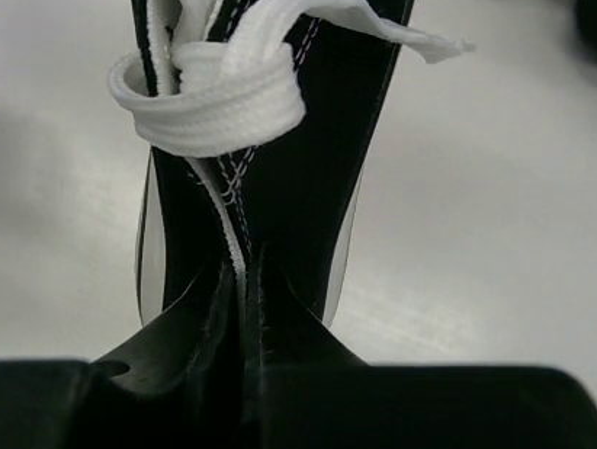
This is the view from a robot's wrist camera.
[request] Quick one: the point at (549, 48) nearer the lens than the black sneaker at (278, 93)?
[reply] nope
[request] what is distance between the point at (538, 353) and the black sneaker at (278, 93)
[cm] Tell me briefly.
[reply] The straight-line distance between the point at (538, 353) and the black sneaker at (278, 93) is 34.1 centimetres.
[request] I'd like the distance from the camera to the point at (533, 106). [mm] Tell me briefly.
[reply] In this image, the depth of the point at (533, 106) is roughly 419 millimetres.
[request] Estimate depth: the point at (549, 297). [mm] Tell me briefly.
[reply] The distance between the lens and the point at (549, 297) is 398 millimetres.
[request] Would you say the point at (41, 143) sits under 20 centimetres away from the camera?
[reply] nope
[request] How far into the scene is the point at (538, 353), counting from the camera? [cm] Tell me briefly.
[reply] Along the camera's viewing axis, the point at (538, 353) is 39.1 centimetres out.
